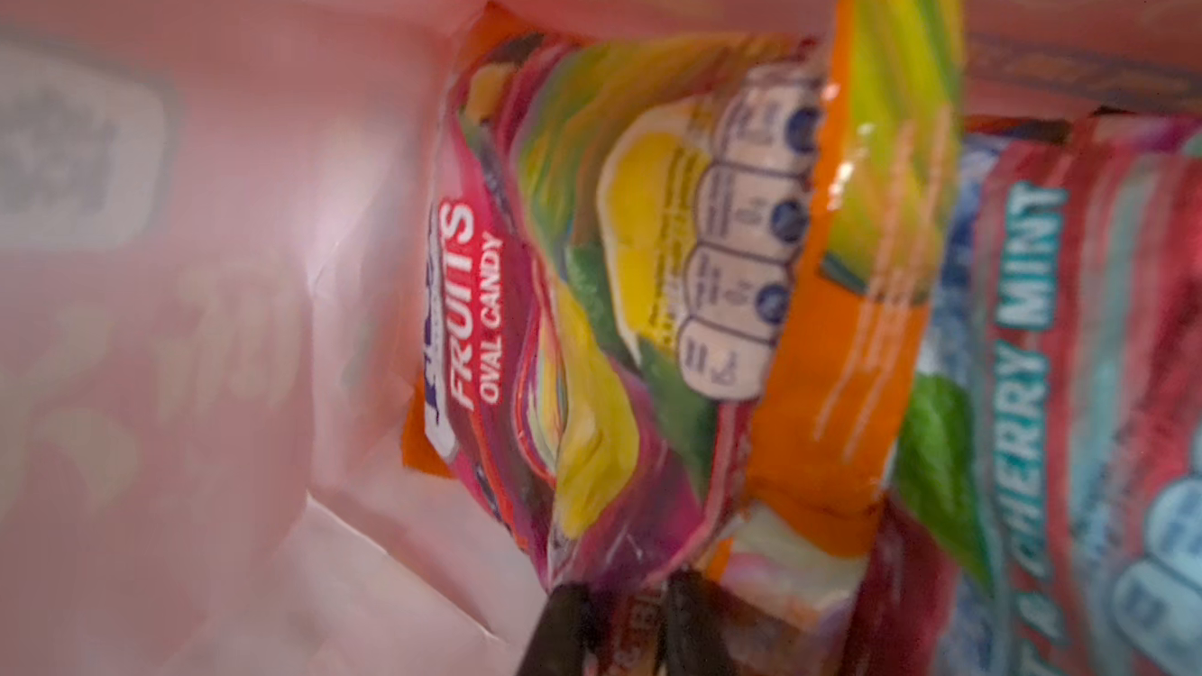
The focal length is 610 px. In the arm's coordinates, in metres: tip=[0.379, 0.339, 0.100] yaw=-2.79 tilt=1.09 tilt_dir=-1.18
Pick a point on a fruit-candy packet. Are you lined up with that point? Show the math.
Fruit-candy packet: pixel (692, 198)
Spot straight below the gripper: (615, 617)
Gap right in the image: about 0.014 m
Gap up in the image: about 0.038 m
Image right, in the arm's axes = (cos(yaw), sin(yaw)) = (cos(-2.79), sin(-2.79)) = (-0.939, -0.344)
Image up, in the arm's axes = (-sin(yaw), cos(yaw)) = (0.344, -0.939)
Move = gap right * image right + gap up * image up = 0.014 * (-0.939, -0.344) + 0.038 * (0.344, -0.939) = (0.000, -0.040) m
New position = tip + move = (0.379, 0.339) + (0.000, -0.040) = (0.379, 0.299) m
Distance to move = sqrt(0.000^2 + (-0.040)^2) = 0.040 m
Lined up (within 0.02 m)? 0.040 >= 0.02, so no
